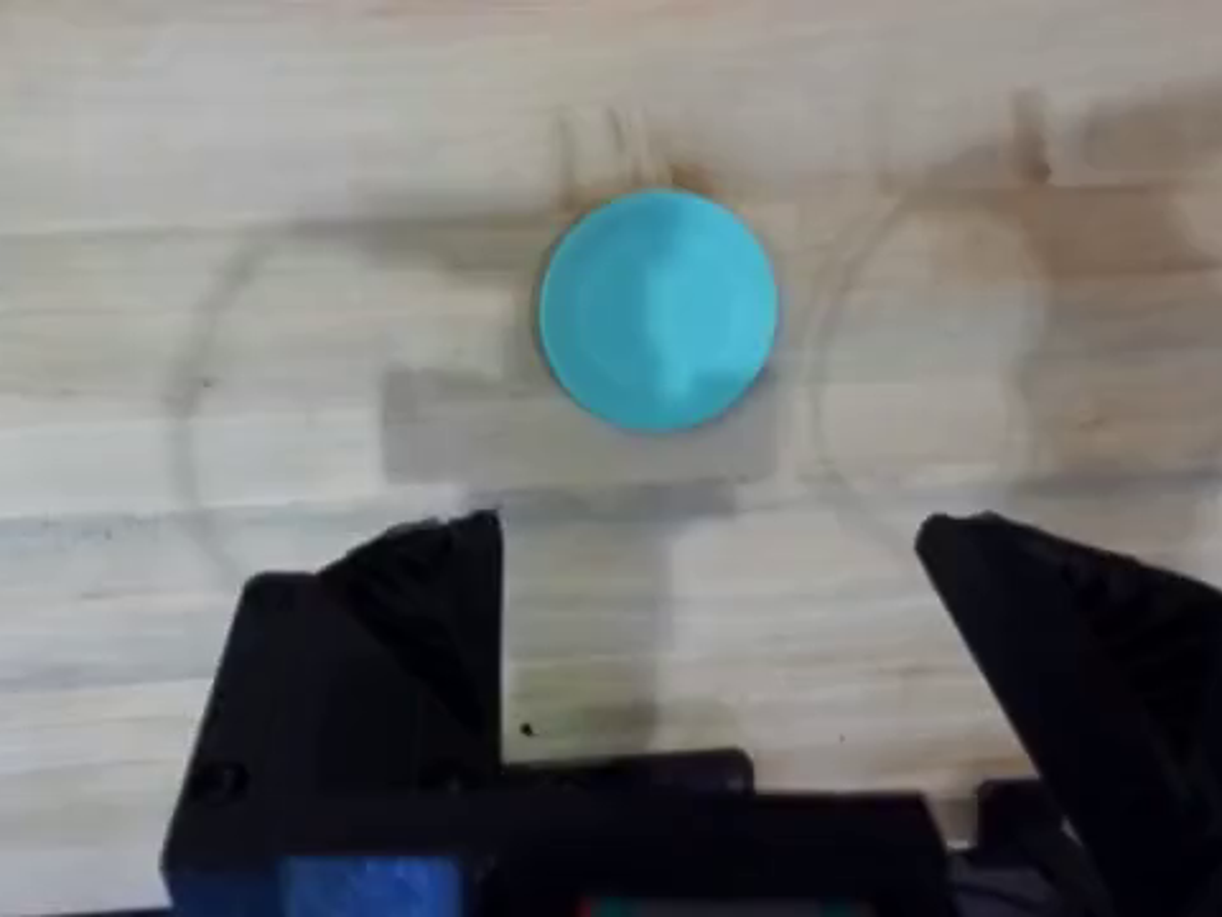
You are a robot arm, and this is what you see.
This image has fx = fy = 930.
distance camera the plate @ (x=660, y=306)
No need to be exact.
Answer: 45 centimetres
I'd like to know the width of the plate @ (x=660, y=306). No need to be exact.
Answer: 12 centimetres
